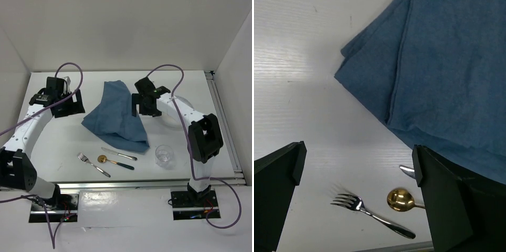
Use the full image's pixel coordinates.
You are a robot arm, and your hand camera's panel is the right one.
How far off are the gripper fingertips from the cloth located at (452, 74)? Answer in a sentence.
The cloth located at (452, 74) is located 9.3 inches from the end effector's fingertips.
